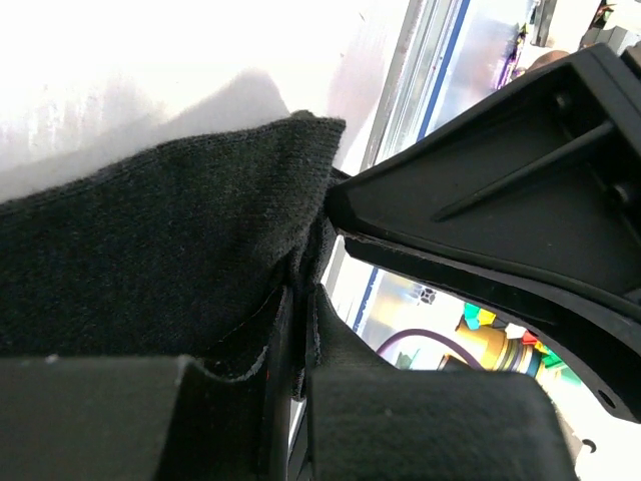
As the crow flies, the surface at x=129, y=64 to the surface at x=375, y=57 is 11.2 cm.
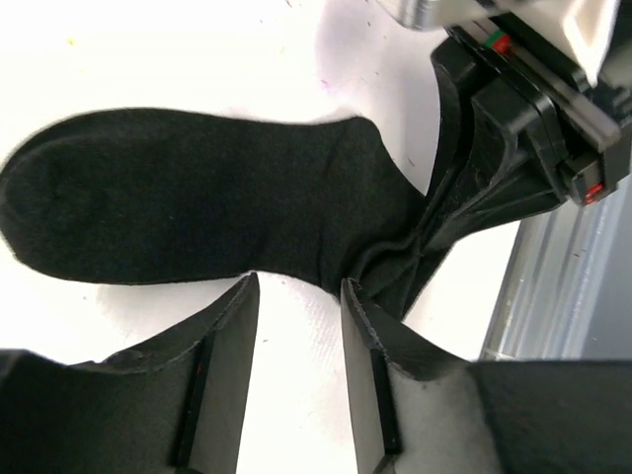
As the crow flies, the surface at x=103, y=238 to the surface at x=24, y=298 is 4.5 cm.
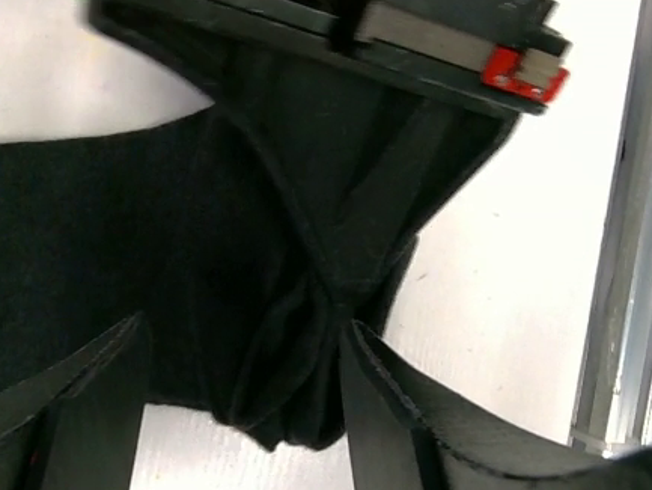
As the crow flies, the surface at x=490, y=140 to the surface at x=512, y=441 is 9.0 cm.
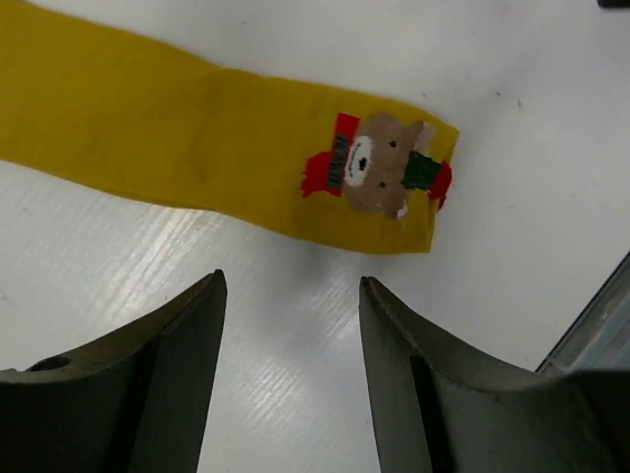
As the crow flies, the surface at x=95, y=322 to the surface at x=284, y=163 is 13.8 cm.
